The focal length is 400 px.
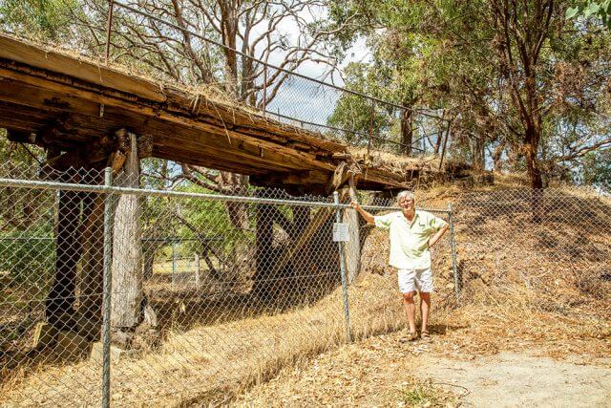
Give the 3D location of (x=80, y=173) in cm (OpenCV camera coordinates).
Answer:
(-393, -53, 702)

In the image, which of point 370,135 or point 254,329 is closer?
point 254,329

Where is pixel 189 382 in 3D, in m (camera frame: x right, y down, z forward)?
(-1.24, 1.91, 4.30)

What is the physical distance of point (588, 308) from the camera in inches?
263

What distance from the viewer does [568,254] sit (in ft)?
27.4

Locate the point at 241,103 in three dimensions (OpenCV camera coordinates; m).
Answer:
(-1.11, -1.72, 6.91)

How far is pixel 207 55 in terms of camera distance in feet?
42.7

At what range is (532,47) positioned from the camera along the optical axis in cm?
911

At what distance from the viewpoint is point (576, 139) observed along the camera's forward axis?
1673 centimetres

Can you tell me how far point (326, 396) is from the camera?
146 inches

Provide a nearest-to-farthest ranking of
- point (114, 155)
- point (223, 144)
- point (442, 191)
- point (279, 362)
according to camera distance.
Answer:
1. point (279, 362)
2. point (114, 155)
3. point (223, 144)
4. point (442, 191)

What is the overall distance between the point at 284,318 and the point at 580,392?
4674 millimetres

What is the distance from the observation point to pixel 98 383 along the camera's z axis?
471cm

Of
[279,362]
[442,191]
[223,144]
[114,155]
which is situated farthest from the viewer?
[442,191]

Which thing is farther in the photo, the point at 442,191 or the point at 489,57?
the point at 442,191

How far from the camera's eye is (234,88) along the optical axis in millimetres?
10250

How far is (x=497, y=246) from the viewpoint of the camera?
870 cm

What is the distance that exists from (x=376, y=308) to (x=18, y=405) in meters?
4.97

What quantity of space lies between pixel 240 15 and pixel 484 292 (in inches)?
483

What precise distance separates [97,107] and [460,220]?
27.4ft

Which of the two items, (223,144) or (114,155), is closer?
(114,155)

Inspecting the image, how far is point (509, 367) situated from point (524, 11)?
7745 mm

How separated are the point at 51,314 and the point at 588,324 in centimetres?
848
